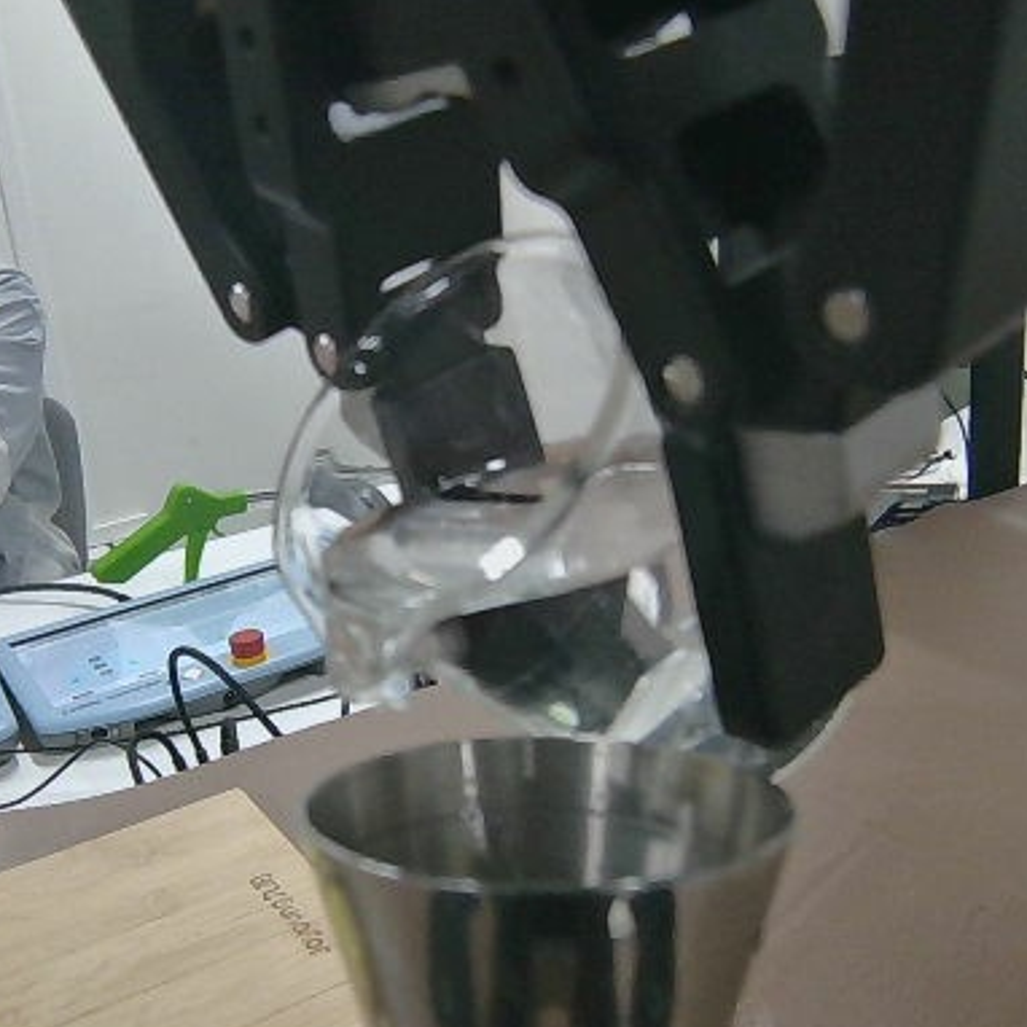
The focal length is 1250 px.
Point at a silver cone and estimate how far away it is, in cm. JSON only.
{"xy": [544, 901], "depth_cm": 10.0}
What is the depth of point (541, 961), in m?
0.102
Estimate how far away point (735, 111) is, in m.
0.117
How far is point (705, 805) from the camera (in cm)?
14.4
